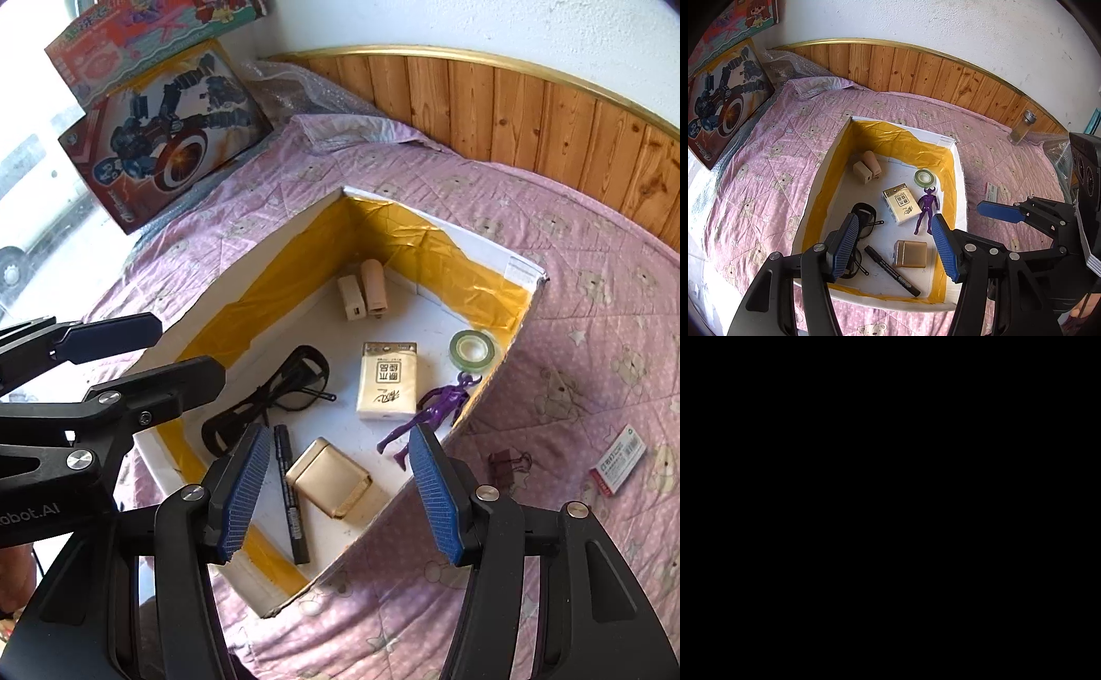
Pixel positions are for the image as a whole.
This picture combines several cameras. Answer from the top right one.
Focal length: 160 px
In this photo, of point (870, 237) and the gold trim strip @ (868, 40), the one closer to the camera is point (870, 237).
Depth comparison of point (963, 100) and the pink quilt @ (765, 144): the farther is point (963, 100).
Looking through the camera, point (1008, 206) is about 139 mm away.
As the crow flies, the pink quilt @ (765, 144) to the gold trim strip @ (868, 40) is 516 mm.
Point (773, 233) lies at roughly 243 mm from the camera.
